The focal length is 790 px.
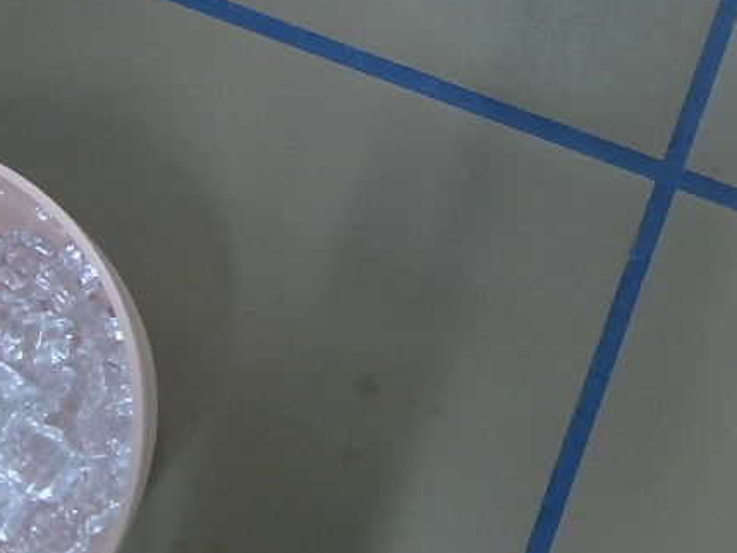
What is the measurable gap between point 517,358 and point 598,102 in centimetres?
12.5

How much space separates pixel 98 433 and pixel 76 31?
189 millimetres

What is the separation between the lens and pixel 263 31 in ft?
1.231

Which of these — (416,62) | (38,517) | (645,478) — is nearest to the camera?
(38,517)

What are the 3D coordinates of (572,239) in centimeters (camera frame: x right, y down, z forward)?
(9.3, -1.7, 35.8)

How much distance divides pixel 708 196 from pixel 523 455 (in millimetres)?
146

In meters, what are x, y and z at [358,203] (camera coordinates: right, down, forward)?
(-0.005, -0.034, 0.366)

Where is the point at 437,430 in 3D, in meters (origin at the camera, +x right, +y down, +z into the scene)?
(0.031, 0.068, 0.355)

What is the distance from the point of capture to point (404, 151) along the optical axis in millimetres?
366

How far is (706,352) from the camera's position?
1.147ft

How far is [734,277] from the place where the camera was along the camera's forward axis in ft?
1.153

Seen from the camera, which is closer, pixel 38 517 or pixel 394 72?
pixel 38 517

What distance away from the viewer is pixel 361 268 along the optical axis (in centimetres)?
36.3

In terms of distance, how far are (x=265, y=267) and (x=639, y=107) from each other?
18.9 centimetres

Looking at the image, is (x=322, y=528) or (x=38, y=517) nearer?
(x=38, y=517)

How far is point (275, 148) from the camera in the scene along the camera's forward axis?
37.0cm

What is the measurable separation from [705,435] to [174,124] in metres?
0.279

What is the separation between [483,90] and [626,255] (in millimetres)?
101

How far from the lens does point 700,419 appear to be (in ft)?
1.140

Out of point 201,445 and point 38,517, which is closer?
point 38,517

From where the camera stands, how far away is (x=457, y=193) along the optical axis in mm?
363

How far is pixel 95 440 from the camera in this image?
1.073ft

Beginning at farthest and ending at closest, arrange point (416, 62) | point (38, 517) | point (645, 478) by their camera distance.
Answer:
point (416, 62) > point (645, 478) > point (38, 517)
